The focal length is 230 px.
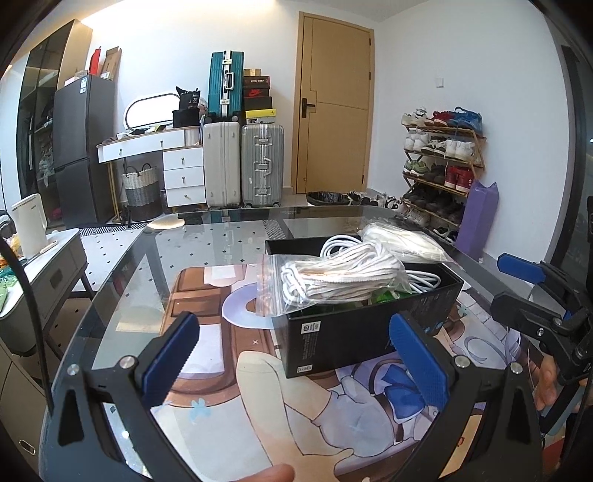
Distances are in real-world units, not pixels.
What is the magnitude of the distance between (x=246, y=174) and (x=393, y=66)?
6.442 feet

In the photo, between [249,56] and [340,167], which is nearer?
[249,56]

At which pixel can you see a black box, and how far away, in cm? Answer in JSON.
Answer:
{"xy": [356, 326], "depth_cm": 15.3}

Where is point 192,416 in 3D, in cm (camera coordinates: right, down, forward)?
(-7.7, 12.6, 12.2)

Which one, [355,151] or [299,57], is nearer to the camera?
[299,57]

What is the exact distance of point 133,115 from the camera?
1511mm

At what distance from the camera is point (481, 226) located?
3.473 ft

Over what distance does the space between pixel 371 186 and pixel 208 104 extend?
6.431 feet

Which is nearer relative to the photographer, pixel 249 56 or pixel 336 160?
pixel 249 56

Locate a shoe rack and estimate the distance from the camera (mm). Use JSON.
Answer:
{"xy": [441, 167], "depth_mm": 1346}

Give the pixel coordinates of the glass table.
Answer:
[148,267]

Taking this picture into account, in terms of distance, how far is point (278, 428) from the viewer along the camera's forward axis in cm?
12.4

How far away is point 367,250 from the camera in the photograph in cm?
18.4

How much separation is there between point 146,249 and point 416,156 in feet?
6.238

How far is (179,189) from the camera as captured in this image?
1635 mm

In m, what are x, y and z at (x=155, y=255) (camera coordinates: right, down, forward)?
(-0.236, 0.014, 0.335)

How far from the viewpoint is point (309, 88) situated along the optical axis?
197.6 centimetres

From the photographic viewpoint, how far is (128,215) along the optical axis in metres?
1.606

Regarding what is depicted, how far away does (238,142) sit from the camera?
1.581 metres

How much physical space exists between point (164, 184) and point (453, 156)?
7.182 ft
